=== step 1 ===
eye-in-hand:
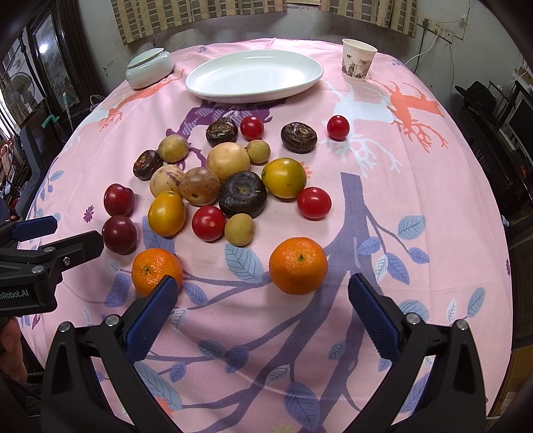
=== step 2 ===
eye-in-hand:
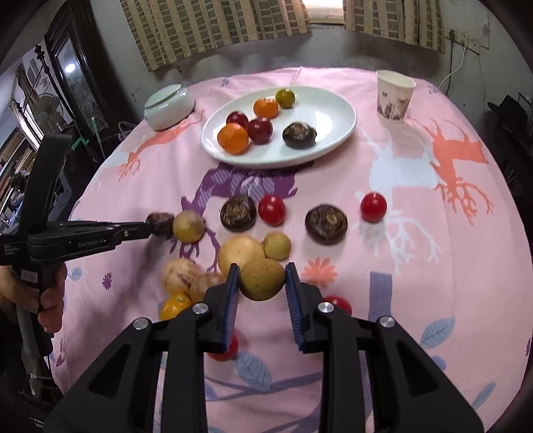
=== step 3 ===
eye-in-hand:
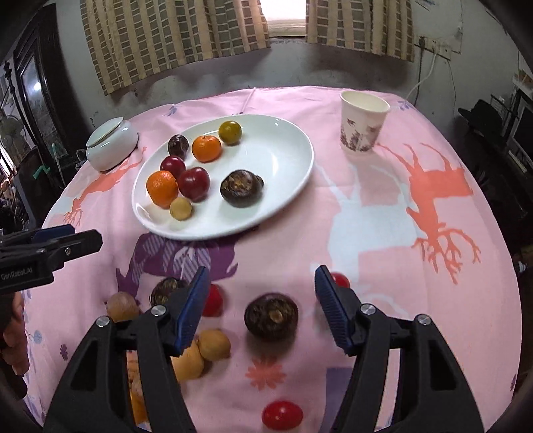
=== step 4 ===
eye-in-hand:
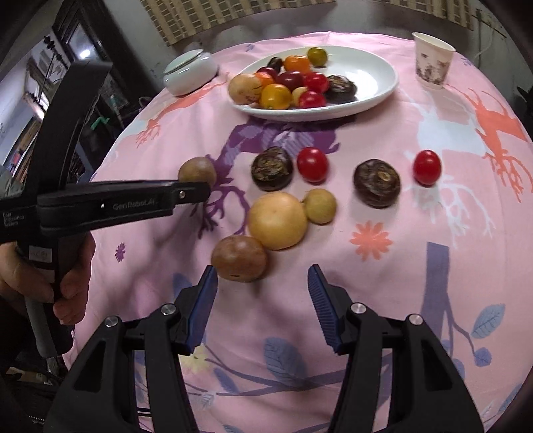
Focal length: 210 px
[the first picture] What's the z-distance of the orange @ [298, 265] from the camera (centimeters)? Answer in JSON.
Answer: {"estimate_cm": 14.0}
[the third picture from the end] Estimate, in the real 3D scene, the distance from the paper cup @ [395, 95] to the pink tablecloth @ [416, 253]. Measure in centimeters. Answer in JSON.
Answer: {"estimate_cm": 24.5}
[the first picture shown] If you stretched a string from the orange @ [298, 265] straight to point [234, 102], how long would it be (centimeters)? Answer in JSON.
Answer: {"estimate_cm": 25.4}
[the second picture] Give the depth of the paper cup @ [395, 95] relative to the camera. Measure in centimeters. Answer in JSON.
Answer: {"estimate_cm": 23.2}
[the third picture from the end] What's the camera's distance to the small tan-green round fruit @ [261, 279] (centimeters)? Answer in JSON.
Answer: {"estimate_cm": 10.7}
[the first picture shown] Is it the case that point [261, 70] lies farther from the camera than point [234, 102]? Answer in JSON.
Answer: {"estimate": true}
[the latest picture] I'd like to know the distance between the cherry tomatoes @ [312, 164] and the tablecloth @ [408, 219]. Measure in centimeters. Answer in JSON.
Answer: {"estimate_cm": 9.5}
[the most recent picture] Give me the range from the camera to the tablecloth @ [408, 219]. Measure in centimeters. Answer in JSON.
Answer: {"estimate_cm": 13.8}
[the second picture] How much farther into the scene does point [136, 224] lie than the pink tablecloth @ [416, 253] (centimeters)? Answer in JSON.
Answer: {"estimate_cm": 3.1}
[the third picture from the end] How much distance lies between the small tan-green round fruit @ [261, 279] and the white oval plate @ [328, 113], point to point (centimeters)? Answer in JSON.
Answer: {"estimate_cm": 32.2}
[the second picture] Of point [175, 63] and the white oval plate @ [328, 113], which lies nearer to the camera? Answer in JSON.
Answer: {"estimate": "white oval plate @ [328, 113]"}
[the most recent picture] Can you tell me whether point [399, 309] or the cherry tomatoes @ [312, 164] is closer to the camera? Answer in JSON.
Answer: {"estimate": "point [399, 309]"}
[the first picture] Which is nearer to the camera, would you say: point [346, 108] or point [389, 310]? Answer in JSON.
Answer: {"estimate": "point [389, 310]"}
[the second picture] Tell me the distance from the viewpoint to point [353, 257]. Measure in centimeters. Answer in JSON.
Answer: {"estimate_cm": 18.6}
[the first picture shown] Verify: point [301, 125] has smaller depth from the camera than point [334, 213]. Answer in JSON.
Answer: {"estimate": false}
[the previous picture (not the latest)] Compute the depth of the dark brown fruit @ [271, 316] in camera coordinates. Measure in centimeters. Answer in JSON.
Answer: {"estimate_cm": 14.7}
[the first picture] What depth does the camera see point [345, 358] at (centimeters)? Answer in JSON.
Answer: {"estimate_cm": 13.0}
